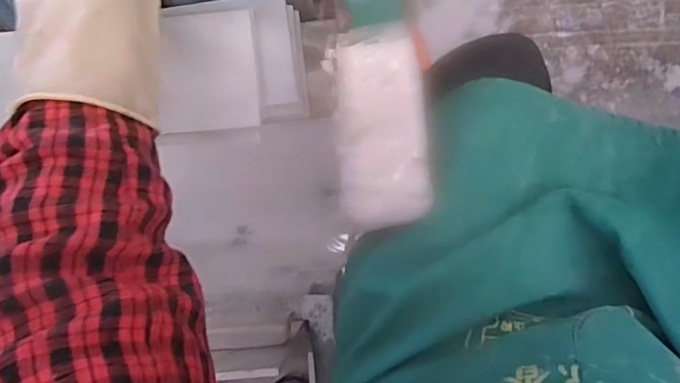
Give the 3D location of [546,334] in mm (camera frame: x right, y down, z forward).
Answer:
(158, 109, 391)

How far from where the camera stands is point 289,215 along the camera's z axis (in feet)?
3.95

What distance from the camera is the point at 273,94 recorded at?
481 millimetres

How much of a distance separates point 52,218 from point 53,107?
0.220 ft

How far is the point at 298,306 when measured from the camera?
1.00 meters

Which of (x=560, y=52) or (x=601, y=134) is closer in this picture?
(x=601, y=134)

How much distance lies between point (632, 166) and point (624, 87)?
2.348 ft

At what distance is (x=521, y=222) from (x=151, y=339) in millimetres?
326

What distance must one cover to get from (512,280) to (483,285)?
0.03 meters

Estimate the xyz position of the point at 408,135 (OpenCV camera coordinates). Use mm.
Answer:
(57, -47, 427)

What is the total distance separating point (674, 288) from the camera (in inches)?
16.34

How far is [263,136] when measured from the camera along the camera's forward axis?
1188 mm

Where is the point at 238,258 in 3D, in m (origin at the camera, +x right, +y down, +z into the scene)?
(-0.231, 0.153, 1.164)

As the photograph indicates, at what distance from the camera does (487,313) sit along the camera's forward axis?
0.41 meters

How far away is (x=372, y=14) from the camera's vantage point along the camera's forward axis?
43.0cm

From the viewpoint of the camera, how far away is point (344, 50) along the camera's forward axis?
42.6 centimetres

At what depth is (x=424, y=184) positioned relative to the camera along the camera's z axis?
43.2cm

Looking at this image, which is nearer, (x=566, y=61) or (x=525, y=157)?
(x=525, y=157)

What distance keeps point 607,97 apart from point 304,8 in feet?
2.80

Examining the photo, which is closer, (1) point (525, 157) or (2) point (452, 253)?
(2) point (452, 253)

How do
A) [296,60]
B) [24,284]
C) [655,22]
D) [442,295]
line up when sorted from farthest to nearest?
[655,22], [296,60], [442,295], [24,284]

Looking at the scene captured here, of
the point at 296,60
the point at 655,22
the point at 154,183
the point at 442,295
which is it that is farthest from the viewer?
the point at 655,22

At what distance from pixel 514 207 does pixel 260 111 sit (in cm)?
24.6
